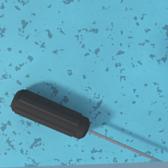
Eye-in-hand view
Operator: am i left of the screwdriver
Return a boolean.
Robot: false
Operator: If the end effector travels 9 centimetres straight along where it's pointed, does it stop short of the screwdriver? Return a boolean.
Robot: false
